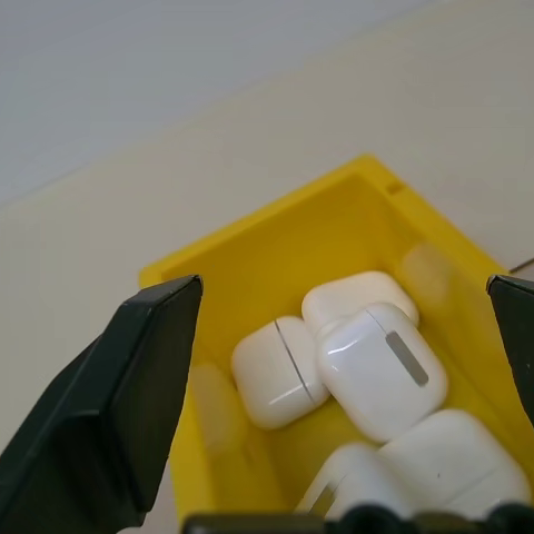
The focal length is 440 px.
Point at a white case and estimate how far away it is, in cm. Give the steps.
Location: (378, 367)
Endpoints: (346, 321), (416, 422)
Apparent size = √((416 − 346)² + (422 − 321)²) = 123 px
True size ≈ 4.7 cm
Depth = focal length × true size ÷ apparent size = 440 × 4.7 ÷ 123 = 16.8 cm
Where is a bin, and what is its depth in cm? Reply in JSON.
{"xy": [356, 219], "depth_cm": 20.5}
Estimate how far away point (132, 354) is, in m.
0.07
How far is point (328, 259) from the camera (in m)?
0.21
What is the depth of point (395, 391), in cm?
16.9
